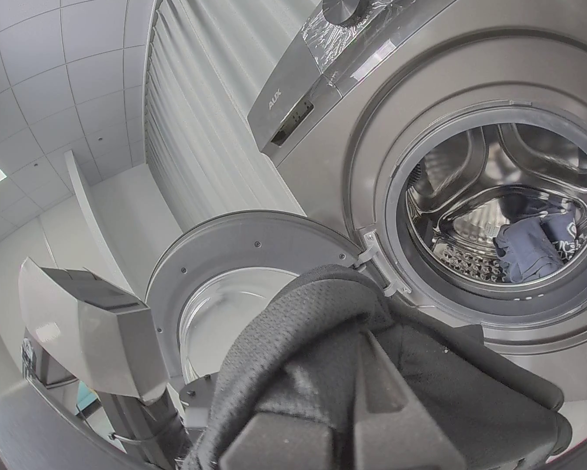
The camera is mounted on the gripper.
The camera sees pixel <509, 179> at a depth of 13.2 inches.
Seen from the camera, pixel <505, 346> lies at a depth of 10.2 inches.
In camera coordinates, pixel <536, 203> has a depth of 13.4 inches.
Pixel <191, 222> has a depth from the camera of 117.3 inches.
